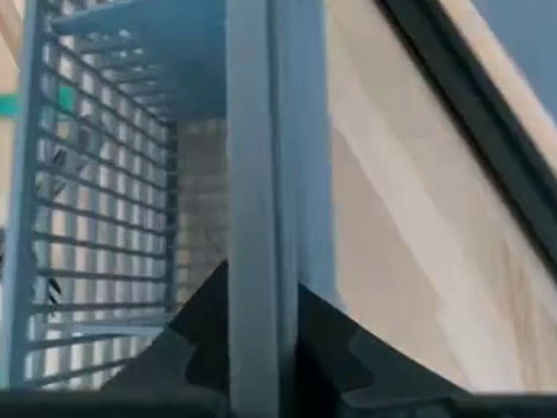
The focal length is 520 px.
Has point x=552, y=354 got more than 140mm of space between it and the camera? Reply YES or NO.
YES
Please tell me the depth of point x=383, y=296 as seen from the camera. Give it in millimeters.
279mm
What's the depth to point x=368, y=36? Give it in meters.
0.295m
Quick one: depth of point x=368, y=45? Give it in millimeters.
294mm
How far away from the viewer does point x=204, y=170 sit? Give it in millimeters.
269mm
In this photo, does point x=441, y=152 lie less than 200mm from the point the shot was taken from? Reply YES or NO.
NO
